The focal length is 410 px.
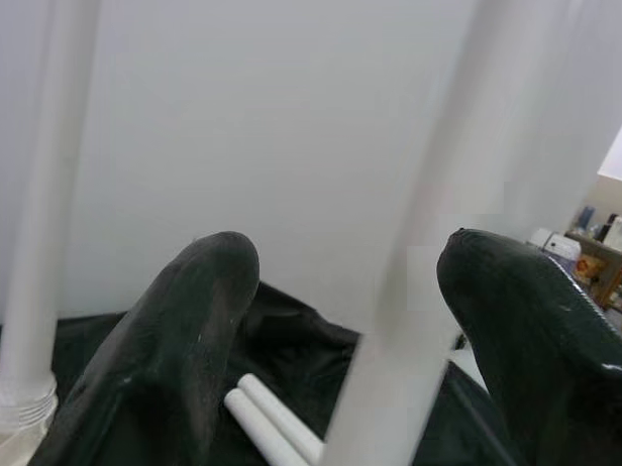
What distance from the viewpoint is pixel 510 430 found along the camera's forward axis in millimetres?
68

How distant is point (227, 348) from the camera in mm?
77

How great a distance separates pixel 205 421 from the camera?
0.217ft

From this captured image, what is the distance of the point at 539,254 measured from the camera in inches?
2.89

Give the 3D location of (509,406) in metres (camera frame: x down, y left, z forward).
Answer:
(0.029, -0.033, 0.069)

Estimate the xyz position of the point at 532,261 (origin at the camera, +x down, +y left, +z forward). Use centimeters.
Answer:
(0.5, -3.9, 7.1)

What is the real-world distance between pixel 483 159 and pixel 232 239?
8.2 cm

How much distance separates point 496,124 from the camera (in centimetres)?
12.3

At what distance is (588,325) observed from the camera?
58 millimetres

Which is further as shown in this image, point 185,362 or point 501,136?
point 501,136

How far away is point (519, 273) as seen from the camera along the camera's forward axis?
7.1 cm

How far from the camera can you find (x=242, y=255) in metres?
0.086

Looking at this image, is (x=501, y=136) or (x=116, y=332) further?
(x=501, y=136)

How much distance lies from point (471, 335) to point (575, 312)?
0.083 feet

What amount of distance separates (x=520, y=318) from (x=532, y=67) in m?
0.087
